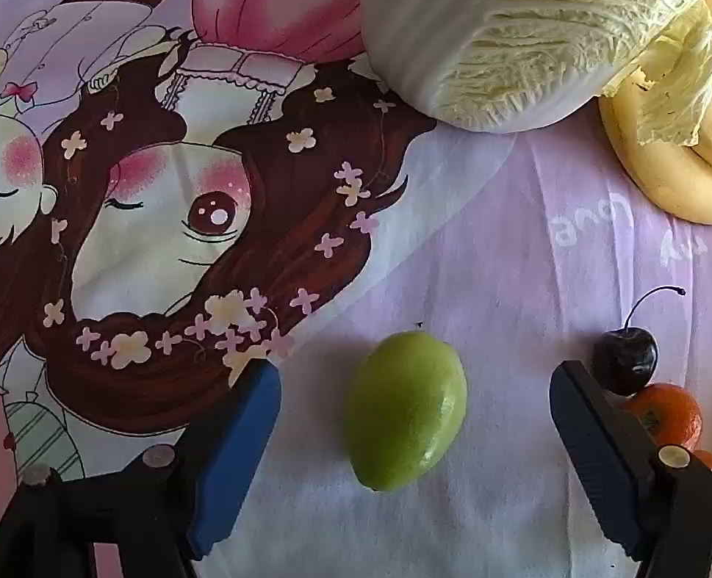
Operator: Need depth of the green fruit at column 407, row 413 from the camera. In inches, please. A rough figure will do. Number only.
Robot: 5
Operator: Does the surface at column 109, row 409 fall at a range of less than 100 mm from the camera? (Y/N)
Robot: N.
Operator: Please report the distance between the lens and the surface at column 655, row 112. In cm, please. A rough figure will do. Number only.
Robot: 13
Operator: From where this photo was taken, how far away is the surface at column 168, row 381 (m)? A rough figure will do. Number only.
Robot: 0.15
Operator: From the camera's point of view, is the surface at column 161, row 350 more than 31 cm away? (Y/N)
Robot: N.
